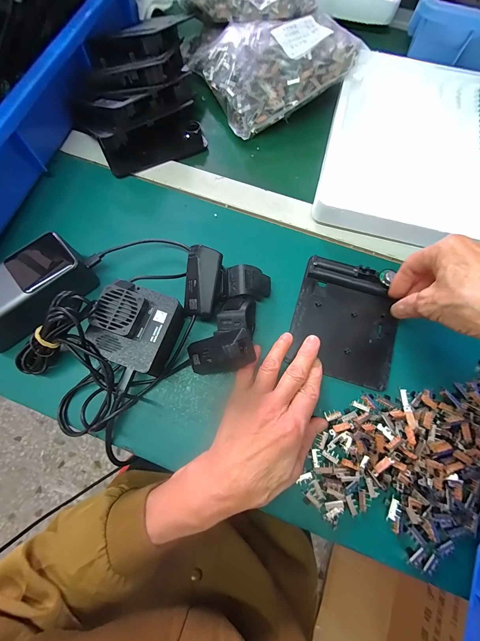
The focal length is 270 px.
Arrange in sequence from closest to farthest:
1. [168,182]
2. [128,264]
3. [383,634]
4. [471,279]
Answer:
[471,279] < [128,264] < [168,182] < [383,634]

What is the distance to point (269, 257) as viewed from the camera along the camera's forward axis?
12.63 inches

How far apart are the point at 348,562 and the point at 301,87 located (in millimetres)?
1208

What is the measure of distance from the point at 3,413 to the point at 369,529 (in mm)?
1269

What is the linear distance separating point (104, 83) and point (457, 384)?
1.897 feet

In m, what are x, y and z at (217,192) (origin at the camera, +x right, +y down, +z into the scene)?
(-0.029, -0.167, 0.349)

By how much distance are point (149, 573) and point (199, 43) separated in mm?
696

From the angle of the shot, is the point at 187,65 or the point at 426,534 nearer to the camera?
the point at 426,534

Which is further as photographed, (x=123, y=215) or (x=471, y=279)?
(x=123, y=215)

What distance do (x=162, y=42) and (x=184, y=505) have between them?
20.71 inches

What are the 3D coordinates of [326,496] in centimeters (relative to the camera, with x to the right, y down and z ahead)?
(7.9, 16.1, 24.5)

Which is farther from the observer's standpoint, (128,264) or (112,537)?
(128,264)

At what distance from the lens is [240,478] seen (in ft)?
0.703

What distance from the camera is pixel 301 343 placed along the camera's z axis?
0.926 feet

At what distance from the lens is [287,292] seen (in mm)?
307

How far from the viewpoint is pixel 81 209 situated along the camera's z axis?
33.8 cm

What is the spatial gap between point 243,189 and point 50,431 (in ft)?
3.614

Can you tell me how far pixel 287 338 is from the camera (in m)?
0.282

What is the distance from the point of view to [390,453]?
0.246m

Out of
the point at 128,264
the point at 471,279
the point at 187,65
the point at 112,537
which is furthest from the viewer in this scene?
the point at 187,65

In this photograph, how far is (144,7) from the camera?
43.6 cm

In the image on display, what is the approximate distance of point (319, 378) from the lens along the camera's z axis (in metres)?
0.261

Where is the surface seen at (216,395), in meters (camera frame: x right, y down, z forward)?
(-0.024, 0.077, 0.274)
